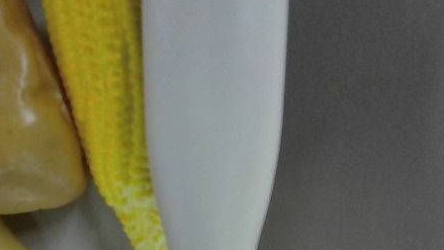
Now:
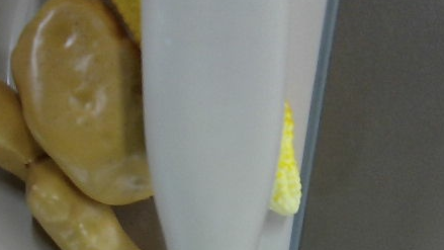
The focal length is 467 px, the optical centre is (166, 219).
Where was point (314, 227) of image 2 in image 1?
hidden
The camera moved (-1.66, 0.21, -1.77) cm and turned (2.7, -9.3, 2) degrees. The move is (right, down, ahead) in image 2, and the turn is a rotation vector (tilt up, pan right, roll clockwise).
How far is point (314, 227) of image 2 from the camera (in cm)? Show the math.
In image 1: hidden, so can't triangulate
Estimated depth ≈ 21.3 cm
